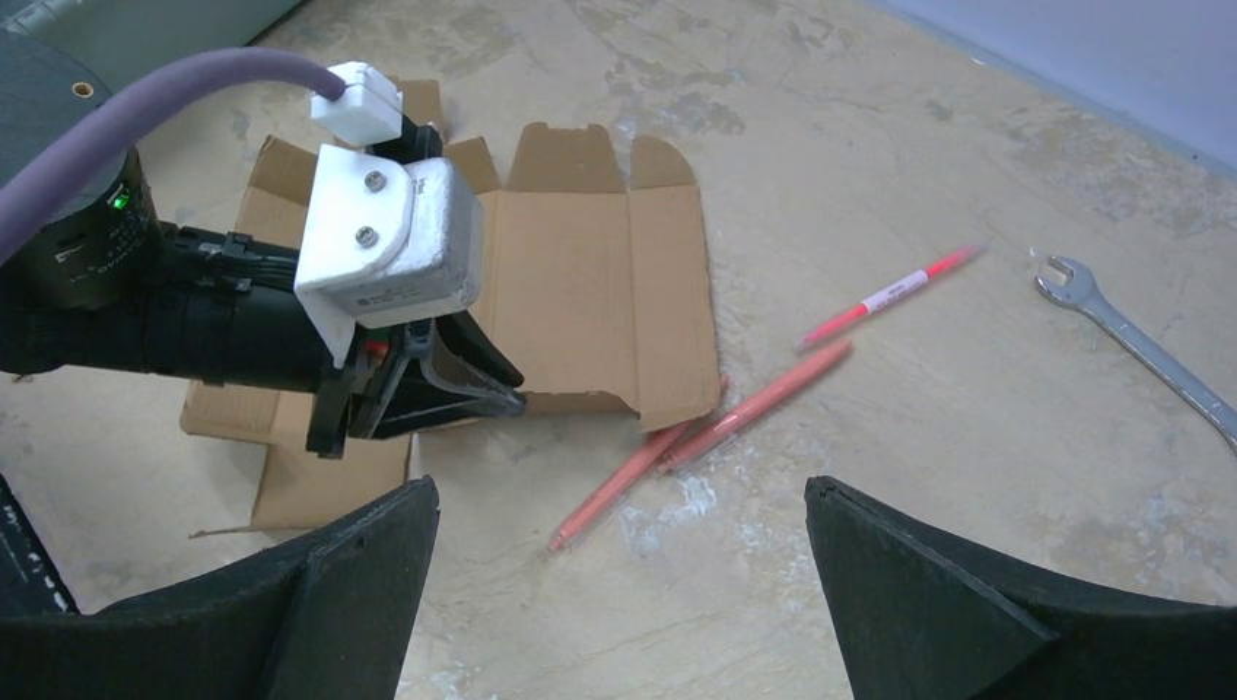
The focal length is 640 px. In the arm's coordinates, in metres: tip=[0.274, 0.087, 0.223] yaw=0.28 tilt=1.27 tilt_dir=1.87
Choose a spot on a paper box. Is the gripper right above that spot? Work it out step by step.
Paper box: pixel (594, 306)
Where the gripper would land: (646, 582)
Offset right in the image ≈ -0.033 m
Offset up in the image ≈ 0.172 m
Image right, in the arm's axes = (cos(yaw), sin(yaw)) = (cos(0.28), sin(0.28)) = (0.961, 0.276)
Image up, in the arm's axes = (-sin(yaw), cos(yaw)) = (-0.276, 0.961)
Move = offset right × image right + offset up × image up = -0.033 × (0.961, 0.276) + 0.172 × (-0.276, 0.961) = (-0.079, 0.156) m
Goal = tip + move = (0.274, 0.087) + (-0.079, 0.156) = (0.195, 0.243) m
Distance to move = √((-0.079)² + 0.156²) = 0.175 m
Lined up (within 0.02 m)? 0.175 ≥ 0.02, so no
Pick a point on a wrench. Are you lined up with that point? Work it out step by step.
Wrench: pixel (1075, 295)
Where the gripper would land: (646, 582)
Offset right in the image ≈ 0.275 m
Offset up in the image ≈ 0.171 m
Image right, in the arm's axes = (cos(yaw), sin(yaw)) = (cos(0.28), sin(0.28)) = (0.961, 0.276)
Image up, in the arm's axes = (-sin(yaw), cos(yaw)) = (-0.276, 0.961)
Move = offset right × image right + offset up × image up = 0.275 × (0.961, 0.276) + 0.171 × (-0.276, 0.961) = (0.217, 0.240) m
Goal = tip + move = (0.274, 0.087) + (0.217, 0.240) = (0.491, 0.327) m
Distance to move = √(0.217² + 0.240²) = 0.324 m
Lined up (within 0.02 m)? 0.324 ≥ 0.02, so no
